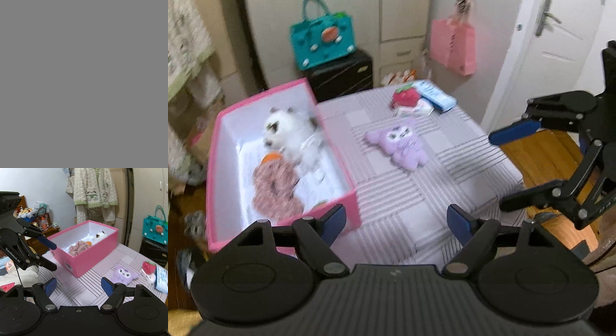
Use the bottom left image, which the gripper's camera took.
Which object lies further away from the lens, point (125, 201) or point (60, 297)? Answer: Point (125, 201), I'd say.
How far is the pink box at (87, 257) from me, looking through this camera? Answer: 33.9 centimetres, roughly.
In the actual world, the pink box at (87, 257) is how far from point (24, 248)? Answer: Around 22.9 centimetres, point to point.
